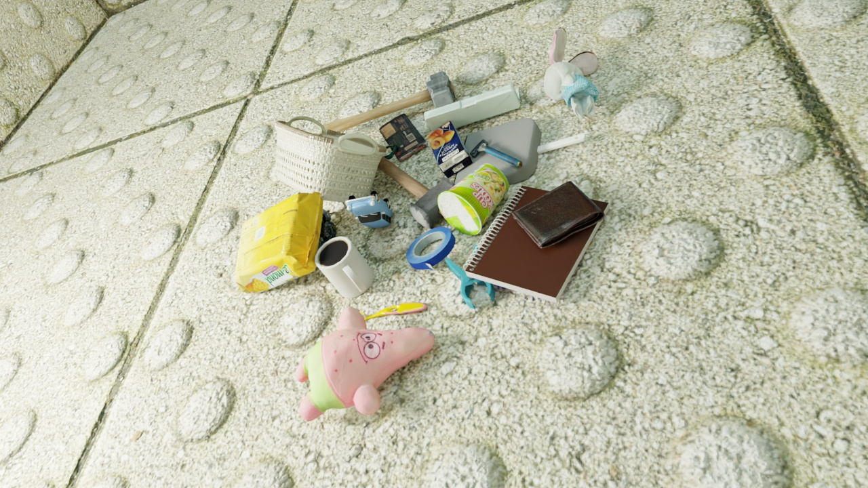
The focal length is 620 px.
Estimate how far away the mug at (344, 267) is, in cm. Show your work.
Edges: (324, 243), (365, 291)
Actual size across the line of sight ≈ 11.5 cm
Size in the image = √((365 − 324)² + (291 − 243)²) = 63 px
Distance from the camera = focal length × actual size / size in the image = 620 × 11.5 / 63 = 113.2 cm
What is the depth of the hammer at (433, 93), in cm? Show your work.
Edges: (325, 128), (452, 85)
Actual size across the line of sight ≈ 31.1 cm
Size in the image = √((452 − 325)² + (128 − 85)²) = 134 px
Distance from the camera = focal length × actual size / size in the image = 620 × 31.1 / 134 = 143.9 cm
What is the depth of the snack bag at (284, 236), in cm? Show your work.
Edges: (318, 193), (242, 289)
Actual size across the line of sight ≈ 23.9 cm
Size in the image = √((318 − 242)² + (289 − 193)²) = 122 px
Distance from the camera = focal length × actual size / size in the image = 620 × 23.9 / 122 = 121.5 cm
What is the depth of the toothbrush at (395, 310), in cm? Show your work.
Edges: (364, 316), (427, 306)
Actual size across the line of sight ≈ 10.9 cm
Size in the image = √((427 − 364)² + (316 − 306)²) = 64 px
Distance from the camera = focal length × actual size / size in the image = 620 × 10.9 / 64 = 105.6 cm
